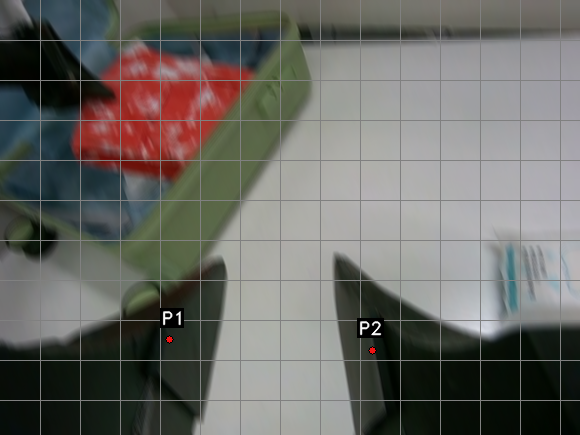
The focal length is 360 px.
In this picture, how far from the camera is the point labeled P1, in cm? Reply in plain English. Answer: About 8.1cm.
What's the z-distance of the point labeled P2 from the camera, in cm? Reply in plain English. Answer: 7.7cm, roughly.
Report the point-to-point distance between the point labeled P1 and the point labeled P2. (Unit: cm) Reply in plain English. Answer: Approximately 4.5cm.
